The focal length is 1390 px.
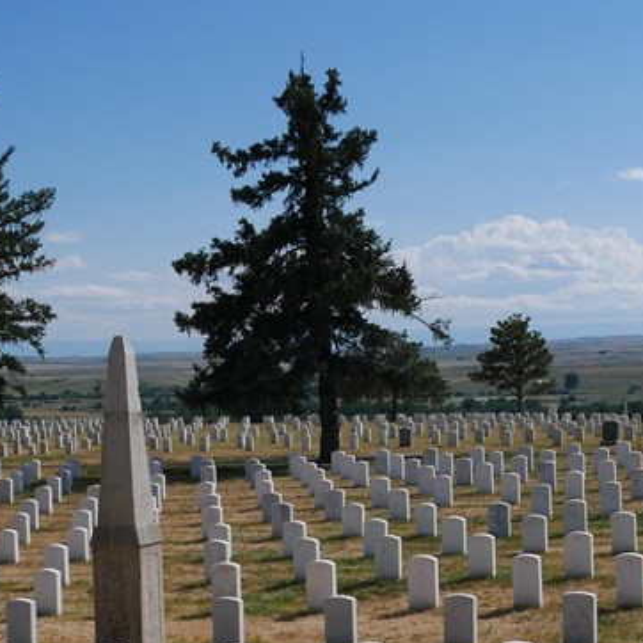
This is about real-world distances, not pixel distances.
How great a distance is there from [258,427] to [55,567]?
31.0m

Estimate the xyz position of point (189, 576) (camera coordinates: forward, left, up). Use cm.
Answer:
(1891, 182, -350)

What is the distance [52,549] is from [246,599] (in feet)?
9.31

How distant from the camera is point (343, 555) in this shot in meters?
20.3

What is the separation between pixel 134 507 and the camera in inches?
563

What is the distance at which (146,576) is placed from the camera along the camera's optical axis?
1421 cm

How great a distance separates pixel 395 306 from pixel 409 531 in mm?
13839

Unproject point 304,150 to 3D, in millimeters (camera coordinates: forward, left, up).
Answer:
(35400, 428, 4327)

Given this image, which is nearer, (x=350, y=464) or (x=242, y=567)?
(x=242, y=567)

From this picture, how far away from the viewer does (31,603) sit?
14.4m

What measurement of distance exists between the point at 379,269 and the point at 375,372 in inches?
103

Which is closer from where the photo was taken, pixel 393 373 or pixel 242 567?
pixel 242 567

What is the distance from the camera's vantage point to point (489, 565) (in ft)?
58.0

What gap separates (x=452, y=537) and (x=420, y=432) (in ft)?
78.6

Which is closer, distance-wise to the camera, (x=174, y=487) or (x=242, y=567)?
(x=242, y=567)

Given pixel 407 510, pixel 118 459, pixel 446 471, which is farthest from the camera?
pixel 446 471

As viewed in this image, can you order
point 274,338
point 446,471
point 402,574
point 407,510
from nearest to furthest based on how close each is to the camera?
point 402,574, point 407,510, point 446,471, point 274,338

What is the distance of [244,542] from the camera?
21.9 meters

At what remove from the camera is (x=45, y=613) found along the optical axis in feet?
53.2

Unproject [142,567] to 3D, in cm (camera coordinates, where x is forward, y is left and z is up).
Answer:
(1413, 183, -252)

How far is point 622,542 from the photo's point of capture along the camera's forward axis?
737 inches

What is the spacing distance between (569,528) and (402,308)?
1550 centimetres

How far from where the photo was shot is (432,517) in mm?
21674
